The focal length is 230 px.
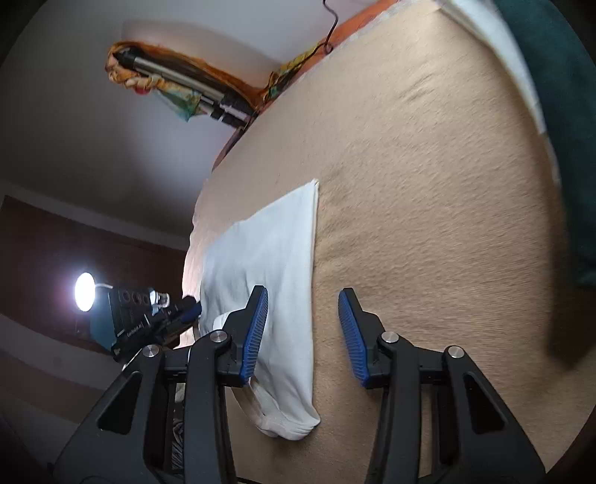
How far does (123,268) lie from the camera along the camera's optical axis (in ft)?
4.268

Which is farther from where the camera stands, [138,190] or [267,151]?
[138,190]

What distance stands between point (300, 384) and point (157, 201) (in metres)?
1.224

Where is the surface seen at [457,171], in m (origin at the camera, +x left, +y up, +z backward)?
(-0.074, 0.030, -0.085)

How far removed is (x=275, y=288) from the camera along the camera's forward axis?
0.522ft

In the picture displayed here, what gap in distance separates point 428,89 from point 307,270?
0.462 ft

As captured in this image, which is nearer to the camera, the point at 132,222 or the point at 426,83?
the point at 426,83

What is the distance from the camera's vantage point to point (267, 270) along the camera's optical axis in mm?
176

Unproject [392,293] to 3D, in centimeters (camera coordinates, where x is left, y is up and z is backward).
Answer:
(-4.4, -2.8, -10.1)

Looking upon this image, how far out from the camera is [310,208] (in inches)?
6.19

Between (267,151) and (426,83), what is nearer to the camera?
(426,83)

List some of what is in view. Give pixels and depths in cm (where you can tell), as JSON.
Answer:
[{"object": "dark green cloth", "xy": [559, 112]}, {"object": "blanket", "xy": [428, 186], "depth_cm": 9.7}]

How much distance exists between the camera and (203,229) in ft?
1.495

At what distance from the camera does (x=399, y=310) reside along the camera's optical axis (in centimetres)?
9.6

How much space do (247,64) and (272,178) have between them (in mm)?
273

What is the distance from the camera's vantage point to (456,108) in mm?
88

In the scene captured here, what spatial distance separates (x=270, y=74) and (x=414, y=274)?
0.414 meters

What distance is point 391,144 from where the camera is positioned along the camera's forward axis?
12.2 centimetres
